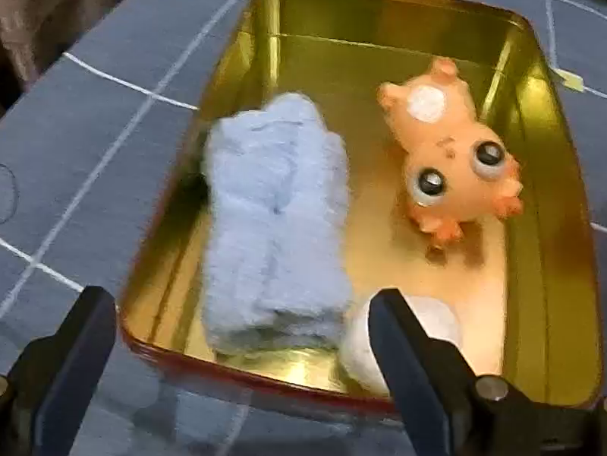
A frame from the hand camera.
Should a person facing the camera turn left to look at the orange plush toy?
=> yes
Would swinging the camera left bring the gold tin tray at [514, 38] closer to the middle of the image?
=> no
